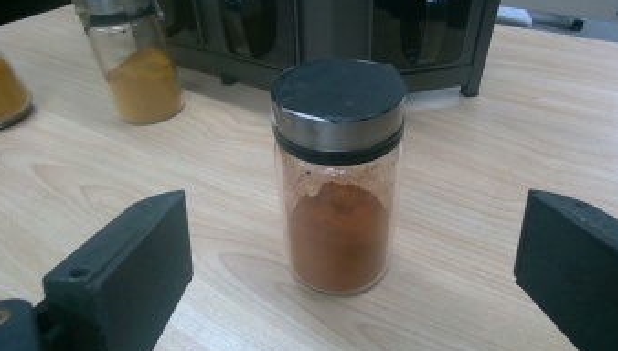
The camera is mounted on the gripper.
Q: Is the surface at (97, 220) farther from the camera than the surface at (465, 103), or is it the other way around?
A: The surface at (465, 103).
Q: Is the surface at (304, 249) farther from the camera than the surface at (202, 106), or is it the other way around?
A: The surface at (202, 106).
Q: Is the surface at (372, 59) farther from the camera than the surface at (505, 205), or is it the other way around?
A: The surface at (372, 59).
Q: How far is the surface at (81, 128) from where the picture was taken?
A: Approximately 0.375m.
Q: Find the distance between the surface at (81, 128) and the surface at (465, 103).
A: Approximately 0.368m.
